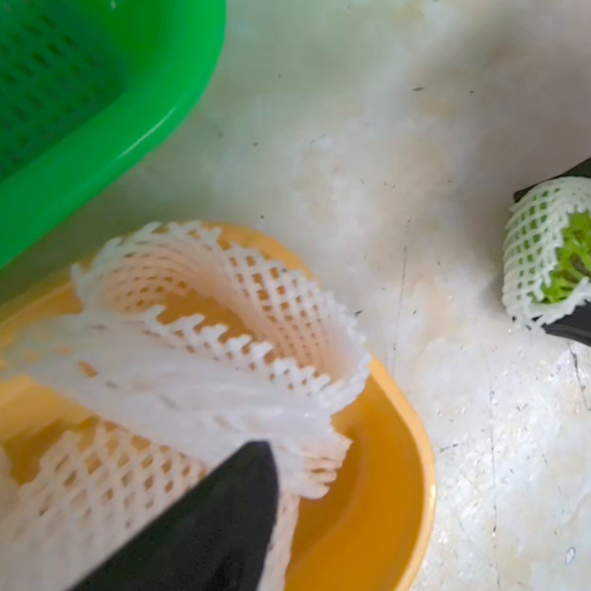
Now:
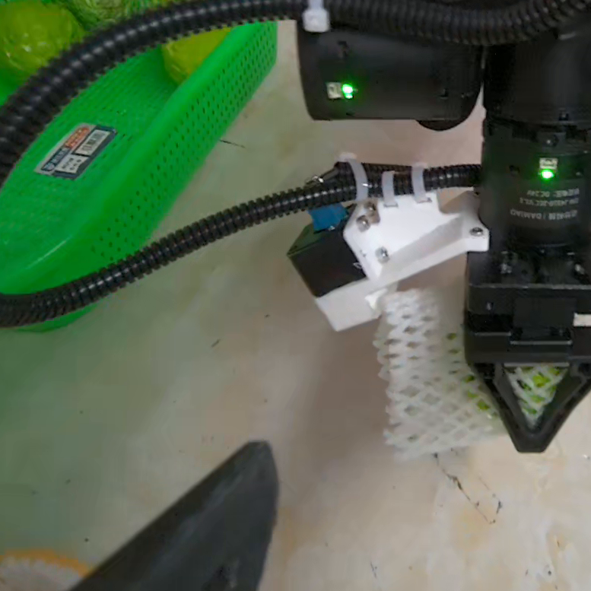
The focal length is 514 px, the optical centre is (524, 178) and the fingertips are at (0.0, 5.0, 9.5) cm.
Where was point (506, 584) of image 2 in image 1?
[581, 463]
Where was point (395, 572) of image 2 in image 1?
[506, 404]
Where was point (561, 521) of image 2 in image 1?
out of view
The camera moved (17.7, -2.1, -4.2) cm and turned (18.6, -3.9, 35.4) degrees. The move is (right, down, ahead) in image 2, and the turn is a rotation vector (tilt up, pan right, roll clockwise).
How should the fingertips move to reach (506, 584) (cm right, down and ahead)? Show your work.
In image 1: (581, 463)
Lens distortion: small
Without the rotation = (581, 463) rotated by (-18.6, 3.9, -35.4) degrees = (895, 602)
Disparity in x = 895 − 506 = 389 px
Pixels from centre = 895 − 524 = 371 px
Depth = (focal length × move right − pixels from centre × move ahead) ÷ disparity = (514 × 17.7 − 371 × (-4.2)) ÷ 389 = (9097.8 − (-1558.2)) ÷ 389 = 10656 ÷ 389 = 27.4 cm
Right of the camera ≈ -1.0 cm
Down from the camera ≈ 20.3 cm
Offset = (right, down, depth) − fingertips = (-1.0, 20.3, 27.4) − (0.0, 5.0, 9.5) = (-1.0, 15.3, 17.9) cm
Would the fingertips close on that exact spot? no
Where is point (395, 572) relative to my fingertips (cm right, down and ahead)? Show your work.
In image 1: (506, 404)
Lens distortion: small
Without the rotation = (506, 404) rotated by (-18.6, 3.9, -35.4) degrees = (764, 583)
Disparity in x = 764 − 395 = 369 px
Pixels from centre = 764 − 524 = 240 px
Depth = (focal length × move right − pixels from centre × move ahead) ÷ disparity = (514 × 17.7 − 240 × (-4.2)) ÷ 369 = (9097.8 − (-1008)) ÷ 369 = 10105.8 ÷ 369 = 27.4 cm
Right of the camera ≈ -6.9 cm
Down from the camera ≈ 19.7 cm
Offset = (right, down, depth) − fingertips = (-6.9, 19.7, 27.4) − (0.0, 5.0, 9.5) = (-6.9, 14.7, 17.9) cm
Would the fingertips close on that exact spot? no
